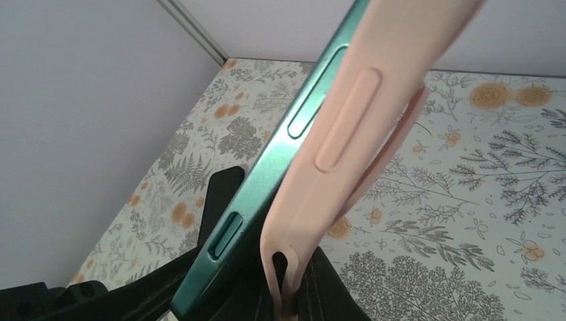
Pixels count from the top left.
distance from the spot at (75, 267) to the spot at (64, 70), in m? Just the number. -> 0.467
which is nearer, the spot at (75, 267) or the spot at (64, 70) -> spot at (64, 70)
Which is at less depth: the spot at (359, 233) or the spot at (37, 175)? -> spot at (359, 233)
Please report the distance between the lens and the spot at (524, 278). I need it in m. Just the number. -> 0.248
Depth to the spot at (273, 57), please. I need it in m. Just the number. -> 0.644
Compute the depth of the spot at (237, 25) in camera coordinates. I need it in m. Just the number. -> 0.604
how far is it the spot at (237, 25) to the spot at (359, 233)
I need it in m. Just the number. -> 0.493
